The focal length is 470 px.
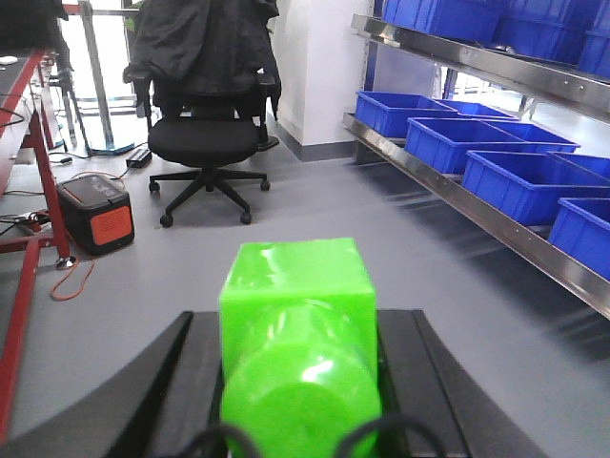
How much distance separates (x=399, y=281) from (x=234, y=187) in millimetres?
1080

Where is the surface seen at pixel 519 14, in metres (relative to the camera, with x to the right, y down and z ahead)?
(0.991, -0.845, 2.060)

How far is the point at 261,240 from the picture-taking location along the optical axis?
7.014ft

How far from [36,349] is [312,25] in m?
1.969

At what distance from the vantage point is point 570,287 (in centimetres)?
148.9

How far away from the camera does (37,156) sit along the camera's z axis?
169.9cm

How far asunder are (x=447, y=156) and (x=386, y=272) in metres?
0.556

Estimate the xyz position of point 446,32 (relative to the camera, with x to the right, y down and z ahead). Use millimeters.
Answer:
(646, -736, 1980)

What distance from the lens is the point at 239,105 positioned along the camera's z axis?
7.856 ft

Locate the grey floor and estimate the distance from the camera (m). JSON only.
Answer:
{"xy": [429, 286], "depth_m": 1.916}

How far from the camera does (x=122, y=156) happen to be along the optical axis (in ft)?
9.392

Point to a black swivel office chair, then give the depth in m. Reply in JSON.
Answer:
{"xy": [205, 143], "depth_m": 2.076}

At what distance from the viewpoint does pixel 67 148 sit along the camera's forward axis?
2.917 meters

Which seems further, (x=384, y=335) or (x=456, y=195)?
(x=456, y=195)

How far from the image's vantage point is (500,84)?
1639 millimetres

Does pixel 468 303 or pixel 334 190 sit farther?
pixel 334 190

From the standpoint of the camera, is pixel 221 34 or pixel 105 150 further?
pixel 105 150

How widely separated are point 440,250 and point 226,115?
125.6cm

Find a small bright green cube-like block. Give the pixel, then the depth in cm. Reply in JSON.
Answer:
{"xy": [295, 305], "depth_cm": 9.4}

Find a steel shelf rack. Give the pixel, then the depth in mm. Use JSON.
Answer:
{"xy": [477, 62], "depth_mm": 1728}

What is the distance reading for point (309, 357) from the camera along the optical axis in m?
0.081
